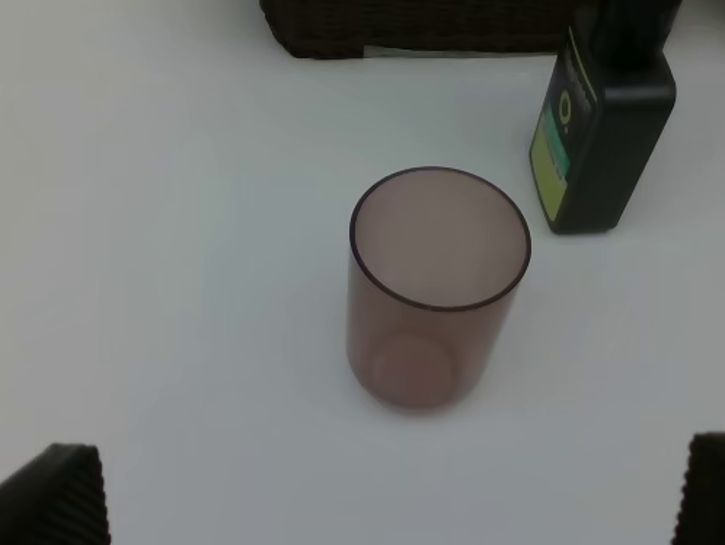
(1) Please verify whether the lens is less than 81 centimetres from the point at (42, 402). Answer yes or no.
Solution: yes
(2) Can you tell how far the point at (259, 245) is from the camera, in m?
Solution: 0.460 metres
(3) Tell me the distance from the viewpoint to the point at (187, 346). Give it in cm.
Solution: 42.0 centimetres
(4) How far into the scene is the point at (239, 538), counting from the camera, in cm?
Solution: 36.5 centimetres
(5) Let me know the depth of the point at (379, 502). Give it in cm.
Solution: 37.8 centimetres
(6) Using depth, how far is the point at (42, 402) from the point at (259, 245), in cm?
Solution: 13.0 centimetres
